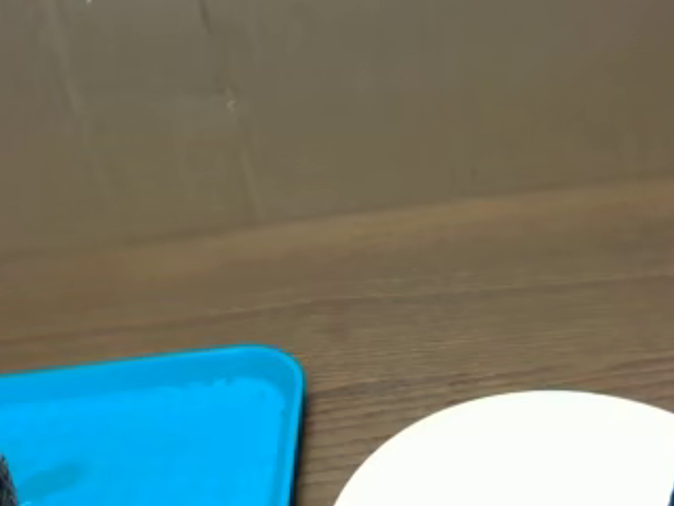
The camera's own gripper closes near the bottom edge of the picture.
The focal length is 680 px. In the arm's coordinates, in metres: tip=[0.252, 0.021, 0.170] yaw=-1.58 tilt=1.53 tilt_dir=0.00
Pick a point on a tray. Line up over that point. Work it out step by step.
Tray: pixel (145, 444)
Spot straight below the gripper: below the image
Error right in the image ≈ -0.145 m
Error up in the image ≈ 0.222 m
Image right, in the arm's axes = (cos(yaw), sin(yaw)) = (cos(-1.58), sin(-1.58)) = (-0.009, -1.000)
Image up, in the arm's axes = (-sin(yaw), cos(yaw)) = (1.000, -0.009)
Move = error right · image right + error up · image up = -0.145 · (-0.009, -1.000) + 0.222 · (1.000, -0.009) = (0.223, 0.143) m
Goal = tip + move = (0.252, 0.021) + (0.223, 0.143) = (0.475, 0.164) m
Distance to move = √(0.223² + 0.143²) = 0.265 m
Lined up to begin with (within 0.02 m)? 0.265 ≥ 0.02, so no
